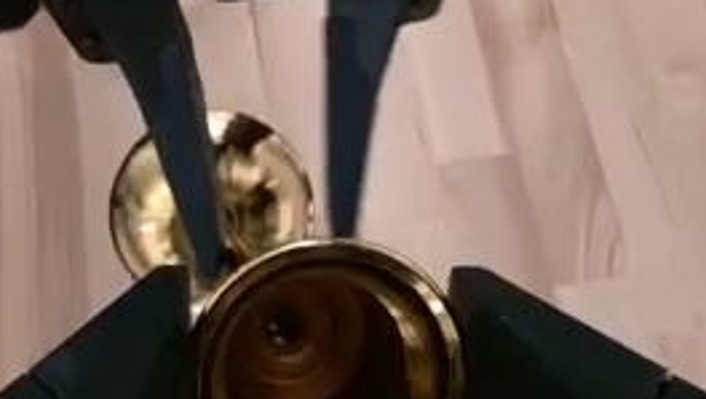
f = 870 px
measured distance the surface at (x=490, y=370) to the brass holder at (x=306, y=376)	1.2 inches
true distance the surface at (x=70, y=207) to the surface at (x=196, y=389)	16.3 inches
shallower of the surface at (x=233, y=349) and the surface at (x=70, y=207)	the surface at (x=233, y=349)
